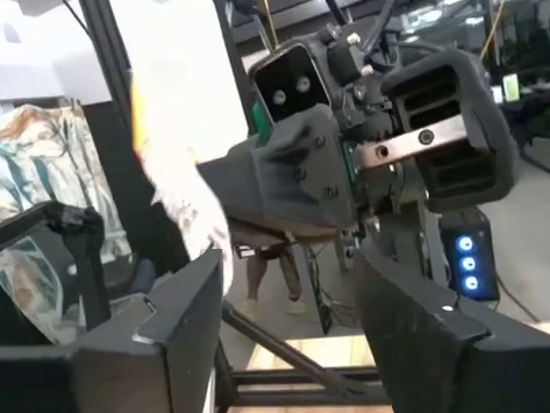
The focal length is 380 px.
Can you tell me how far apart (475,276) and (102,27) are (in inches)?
83.77

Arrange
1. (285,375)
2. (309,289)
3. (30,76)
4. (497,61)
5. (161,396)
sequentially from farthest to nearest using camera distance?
(497,61)
(30,76)
(309,289)
(285,375)
(161,396)

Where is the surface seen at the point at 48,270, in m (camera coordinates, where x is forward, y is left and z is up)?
(2.313, 1.436, -0.404)

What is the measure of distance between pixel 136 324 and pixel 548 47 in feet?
16.643

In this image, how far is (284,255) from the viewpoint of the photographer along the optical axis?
6.331 ft

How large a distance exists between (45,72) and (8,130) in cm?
155.7

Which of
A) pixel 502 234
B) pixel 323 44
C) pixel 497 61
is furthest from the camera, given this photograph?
pixel 497 61

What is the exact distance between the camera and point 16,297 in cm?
240.8

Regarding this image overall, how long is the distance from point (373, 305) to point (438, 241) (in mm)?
2016

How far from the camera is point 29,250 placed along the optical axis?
2.376 meters

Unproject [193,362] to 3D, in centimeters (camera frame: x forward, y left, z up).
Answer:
(7.6, 1.7, -3.2)

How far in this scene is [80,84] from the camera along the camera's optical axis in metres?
3.594

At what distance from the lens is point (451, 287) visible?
2.143m

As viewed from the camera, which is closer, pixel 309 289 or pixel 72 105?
pixel 309 289

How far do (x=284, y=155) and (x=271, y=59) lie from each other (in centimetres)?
7.6

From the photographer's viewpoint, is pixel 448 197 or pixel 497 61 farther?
pixel 497 61

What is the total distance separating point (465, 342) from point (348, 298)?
2.143 m

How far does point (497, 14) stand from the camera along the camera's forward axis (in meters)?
4.052

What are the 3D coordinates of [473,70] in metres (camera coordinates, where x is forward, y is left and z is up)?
(0.139, -0.072, 0.050)

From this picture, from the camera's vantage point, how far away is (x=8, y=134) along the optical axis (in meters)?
2.429

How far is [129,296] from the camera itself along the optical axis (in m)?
2.370

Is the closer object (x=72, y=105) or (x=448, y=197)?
(x=448, y=197)

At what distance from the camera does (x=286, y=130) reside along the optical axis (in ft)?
0.576
